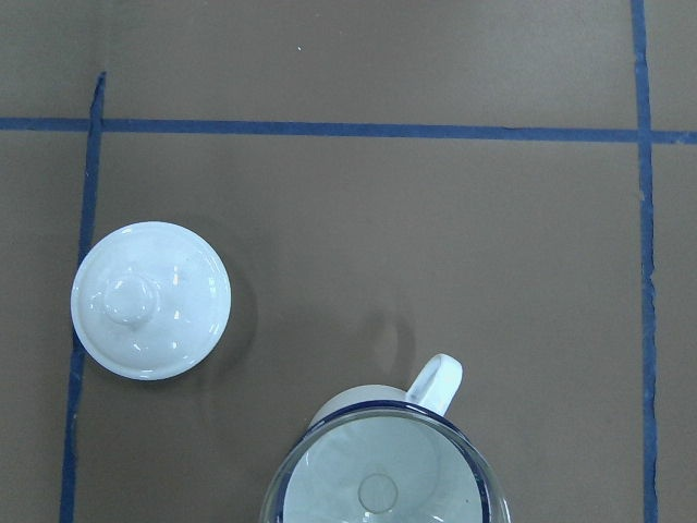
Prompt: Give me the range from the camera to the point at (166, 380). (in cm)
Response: 35.1

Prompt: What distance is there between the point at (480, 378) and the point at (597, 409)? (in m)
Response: 0.082

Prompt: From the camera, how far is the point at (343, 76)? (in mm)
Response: 369

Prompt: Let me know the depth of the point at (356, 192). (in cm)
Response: 36.1

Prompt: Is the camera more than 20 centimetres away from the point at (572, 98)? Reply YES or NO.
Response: YES

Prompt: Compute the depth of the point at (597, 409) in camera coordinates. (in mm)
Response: 347

